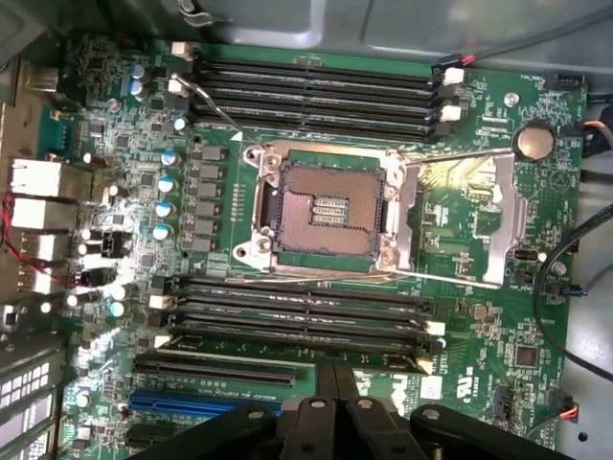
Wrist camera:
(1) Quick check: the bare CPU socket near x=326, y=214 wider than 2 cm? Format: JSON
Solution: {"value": true}
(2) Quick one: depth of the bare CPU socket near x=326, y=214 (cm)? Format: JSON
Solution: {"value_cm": 21.7}
